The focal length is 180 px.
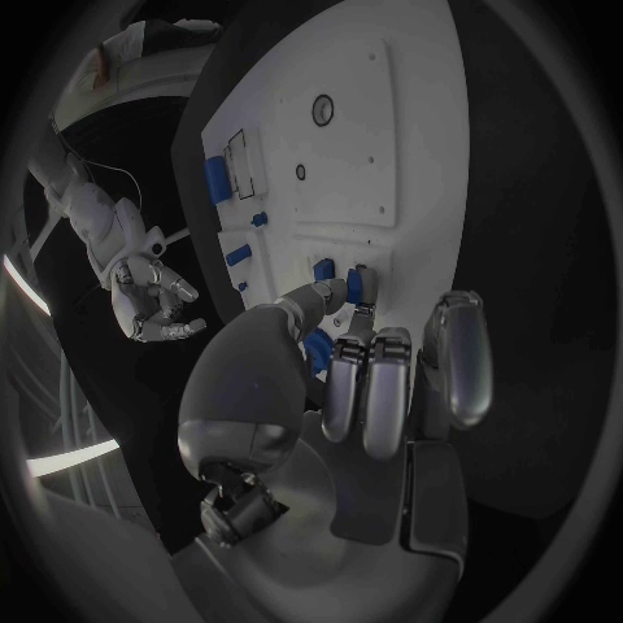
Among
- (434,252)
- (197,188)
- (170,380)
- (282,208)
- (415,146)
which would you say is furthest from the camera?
(170,380)

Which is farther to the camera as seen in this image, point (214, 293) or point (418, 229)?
point (214, 293)

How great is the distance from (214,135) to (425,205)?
323mm

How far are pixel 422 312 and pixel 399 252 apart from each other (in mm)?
47

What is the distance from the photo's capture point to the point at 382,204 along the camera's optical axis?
0.376ft

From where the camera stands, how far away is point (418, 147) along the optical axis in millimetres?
86

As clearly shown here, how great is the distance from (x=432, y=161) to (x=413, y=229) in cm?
4.2

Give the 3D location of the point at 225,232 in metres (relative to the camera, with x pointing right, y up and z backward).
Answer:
(-0.163, 0.117, -0.286)

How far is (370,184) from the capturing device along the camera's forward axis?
0.113 m

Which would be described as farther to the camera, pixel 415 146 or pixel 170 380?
pixel 170 380

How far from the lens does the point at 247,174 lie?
17.8 centimetres

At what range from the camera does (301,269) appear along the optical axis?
20.2cm

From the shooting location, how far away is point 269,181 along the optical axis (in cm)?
18.5

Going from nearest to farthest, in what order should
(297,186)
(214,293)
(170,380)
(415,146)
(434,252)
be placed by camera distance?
(415,146) < (434,252) < (297,186) < (214,293) < (170,380)

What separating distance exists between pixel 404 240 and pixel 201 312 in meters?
1.302

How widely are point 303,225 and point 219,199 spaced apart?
156 millimetres

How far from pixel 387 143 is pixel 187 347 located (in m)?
1.294

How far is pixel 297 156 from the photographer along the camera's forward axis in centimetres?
14.0

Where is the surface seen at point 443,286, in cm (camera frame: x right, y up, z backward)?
(10.0, 1.7, -11.5)

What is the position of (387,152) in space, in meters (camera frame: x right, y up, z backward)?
(0.050, 0.087, -0.095)

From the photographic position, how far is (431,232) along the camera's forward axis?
106 mm

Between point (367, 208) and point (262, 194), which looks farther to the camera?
point (262, 194)

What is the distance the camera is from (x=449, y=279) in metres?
0.110
